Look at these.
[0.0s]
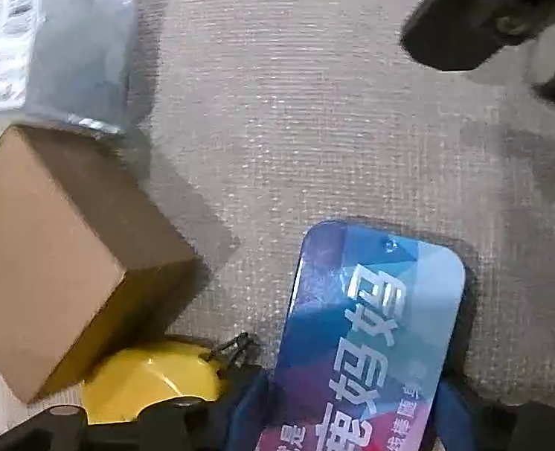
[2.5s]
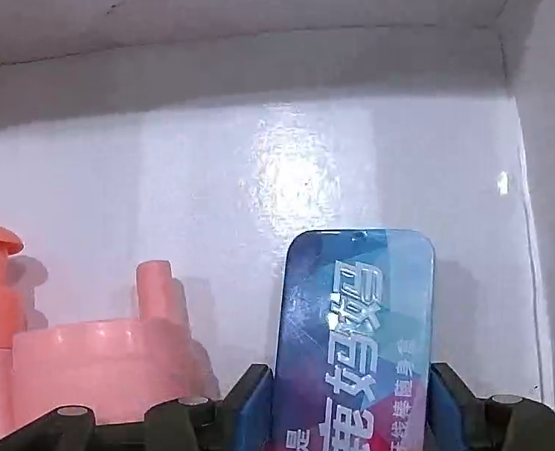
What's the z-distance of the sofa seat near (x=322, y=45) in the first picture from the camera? The depth is 17.5 centimetres.
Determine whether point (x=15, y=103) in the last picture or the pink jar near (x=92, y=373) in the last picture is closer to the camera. The pink jar near (x=92, y=373) in the last picture is closer to the camera.
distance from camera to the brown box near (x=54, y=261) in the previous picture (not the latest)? Looks like 15.6 centimetres.
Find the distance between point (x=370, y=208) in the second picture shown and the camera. It's 17.3 centimetres away.
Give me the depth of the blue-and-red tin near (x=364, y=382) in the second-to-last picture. I'd estimate 14.3 centimetres.
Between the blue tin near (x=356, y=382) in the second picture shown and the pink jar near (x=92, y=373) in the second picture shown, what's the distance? I get 6.6 centimetres.
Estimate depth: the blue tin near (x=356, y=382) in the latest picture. Around 12.8 centimetres.
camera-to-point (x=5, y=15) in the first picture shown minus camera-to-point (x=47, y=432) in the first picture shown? Roughly 7.0 centimetres.
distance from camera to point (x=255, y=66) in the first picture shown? It's about 18.5 centimetres away.
